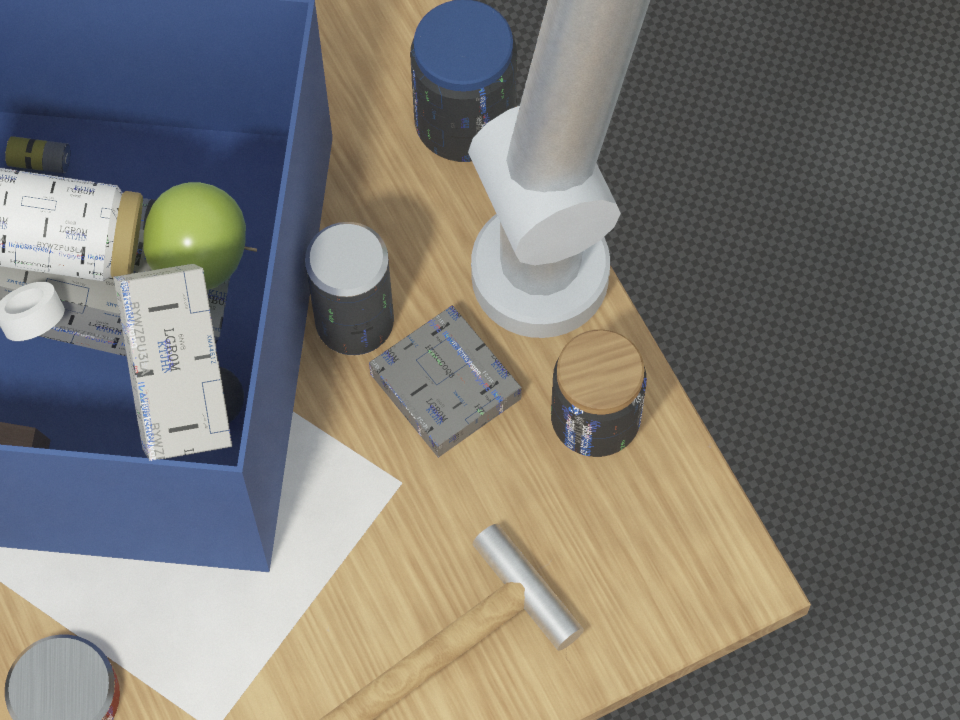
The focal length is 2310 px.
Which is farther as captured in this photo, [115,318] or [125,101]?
[125,101]

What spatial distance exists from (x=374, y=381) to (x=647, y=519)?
25.4 centimetres

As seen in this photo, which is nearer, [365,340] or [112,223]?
[112,223]

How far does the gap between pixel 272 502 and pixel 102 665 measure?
7.19 inches

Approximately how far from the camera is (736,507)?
1.871 m

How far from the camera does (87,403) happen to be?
190.8cm

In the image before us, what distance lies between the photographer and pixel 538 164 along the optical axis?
1725 mm

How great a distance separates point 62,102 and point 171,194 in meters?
0.282

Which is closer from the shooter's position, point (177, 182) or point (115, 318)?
point (115, 318)

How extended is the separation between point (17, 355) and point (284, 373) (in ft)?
0.818

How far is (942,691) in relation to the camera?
2.474 meters

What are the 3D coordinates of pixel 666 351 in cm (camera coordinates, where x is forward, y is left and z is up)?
(263.9, -21.3, 1.0)

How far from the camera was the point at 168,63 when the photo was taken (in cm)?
191.7

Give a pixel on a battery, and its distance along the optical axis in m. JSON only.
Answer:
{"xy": [37, 154], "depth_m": 1.976}

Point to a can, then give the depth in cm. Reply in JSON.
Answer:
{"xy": [350, 288], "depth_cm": 181.8}

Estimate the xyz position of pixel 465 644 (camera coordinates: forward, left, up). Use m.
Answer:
(1.804, 0.011, -0.222)

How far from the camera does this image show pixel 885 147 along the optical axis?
2.746m

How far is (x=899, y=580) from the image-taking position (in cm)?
252.6

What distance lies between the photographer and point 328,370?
192.3 centimetres
